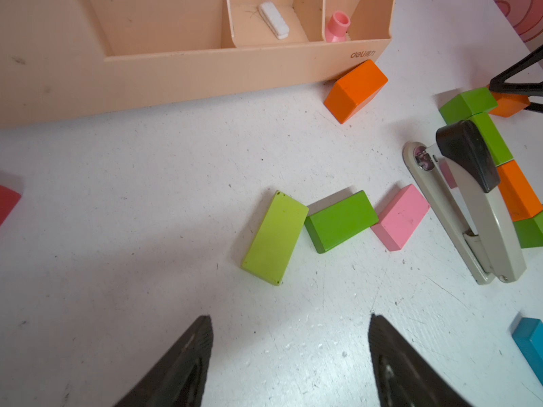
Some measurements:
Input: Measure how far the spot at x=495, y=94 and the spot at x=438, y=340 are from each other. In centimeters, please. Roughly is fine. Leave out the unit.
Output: 32
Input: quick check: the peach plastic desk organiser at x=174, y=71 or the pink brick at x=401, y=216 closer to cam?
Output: peach plastic desk organiser
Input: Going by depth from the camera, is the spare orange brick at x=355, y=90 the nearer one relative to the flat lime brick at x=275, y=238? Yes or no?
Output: No
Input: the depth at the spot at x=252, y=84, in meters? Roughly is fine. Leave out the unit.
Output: 0.20
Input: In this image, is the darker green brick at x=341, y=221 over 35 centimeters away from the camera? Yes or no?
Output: No
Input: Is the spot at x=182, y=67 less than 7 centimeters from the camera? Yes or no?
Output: No
